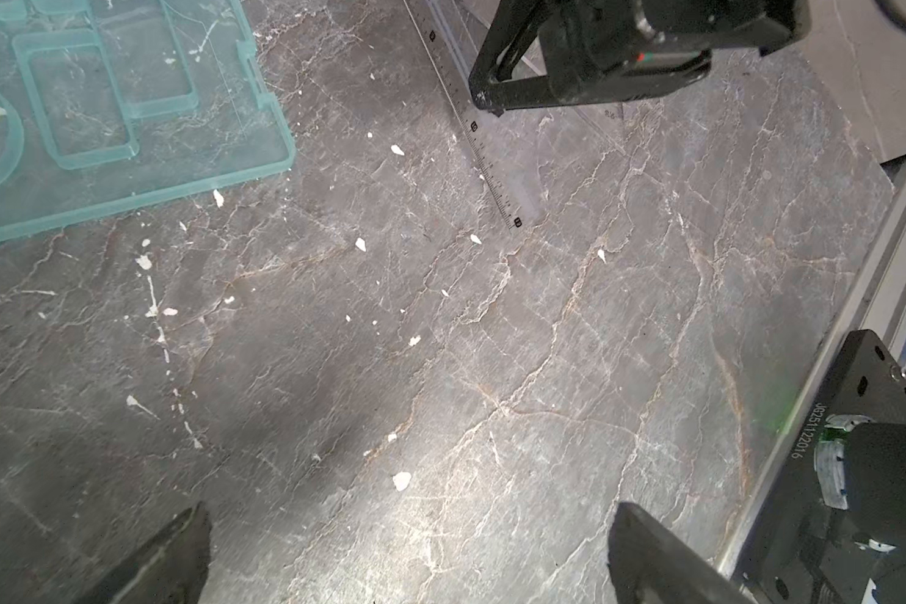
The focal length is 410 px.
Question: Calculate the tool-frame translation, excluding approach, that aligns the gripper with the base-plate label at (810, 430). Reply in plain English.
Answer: To line the gripper up with the base-plate label at (810, 430) in its own frame, it should move 24.5 centimeters to the right and 9.0 centimeters down.

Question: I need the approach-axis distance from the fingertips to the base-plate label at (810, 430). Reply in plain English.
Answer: The fingertips would draw even with the base-plate label at (810, 430) after a forward move of 12.8 centimeters.

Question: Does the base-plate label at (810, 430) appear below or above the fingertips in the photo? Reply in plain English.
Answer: In the photo, the base-plate label at (810, 430) is above the fingertips.

